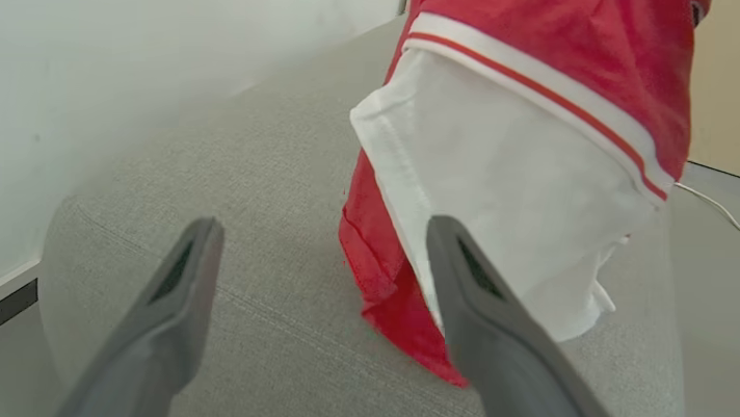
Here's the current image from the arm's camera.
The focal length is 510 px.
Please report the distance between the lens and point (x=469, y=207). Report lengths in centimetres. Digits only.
24.2
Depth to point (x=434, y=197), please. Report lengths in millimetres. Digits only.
244
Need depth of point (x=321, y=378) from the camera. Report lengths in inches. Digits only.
14.2
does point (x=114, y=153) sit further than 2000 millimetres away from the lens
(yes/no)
No
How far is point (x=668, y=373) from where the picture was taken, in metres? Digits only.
0.386
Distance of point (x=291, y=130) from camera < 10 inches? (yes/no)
No
